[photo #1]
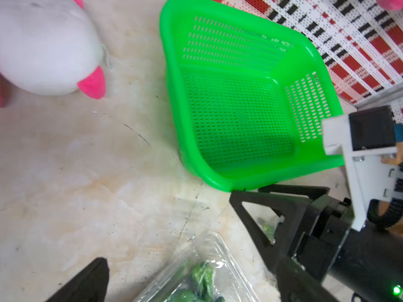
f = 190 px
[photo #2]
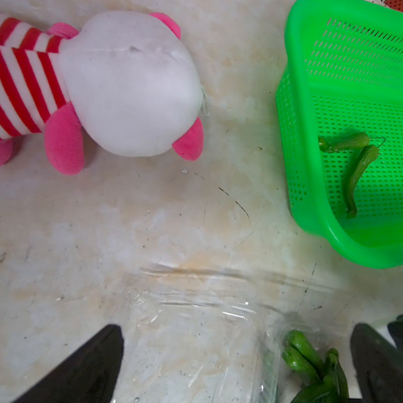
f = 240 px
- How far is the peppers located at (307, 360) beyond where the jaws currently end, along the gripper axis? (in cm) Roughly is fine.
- about 9 cm
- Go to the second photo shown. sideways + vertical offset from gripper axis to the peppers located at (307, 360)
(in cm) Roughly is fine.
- right 7 cm; down 16 cm
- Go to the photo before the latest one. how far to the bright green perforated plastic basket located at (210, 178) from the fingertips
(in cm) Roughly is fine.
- about 12 cm
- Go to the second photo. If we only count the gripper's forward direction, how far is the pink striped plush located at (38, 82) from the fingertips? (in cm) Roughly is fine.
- about 12 cm
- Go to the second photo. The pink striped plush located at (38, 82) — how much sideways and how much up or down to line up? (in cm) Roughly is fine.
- left 14 cm; up 8 cm
